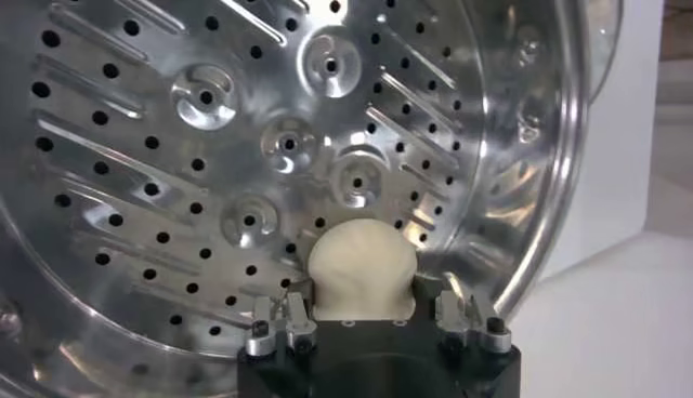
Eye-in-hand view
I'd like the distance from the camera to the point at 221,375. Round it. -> about 22 cm
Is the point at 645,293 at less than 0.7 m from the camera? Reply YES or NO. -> YES
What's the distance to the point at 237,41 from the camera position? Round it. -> about 19 cm
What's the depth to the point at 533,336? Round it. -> about 43 cm
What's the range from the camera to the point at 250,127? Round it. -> about 20 cm
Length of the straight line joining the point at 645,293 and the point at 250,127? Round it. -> about 52 cm
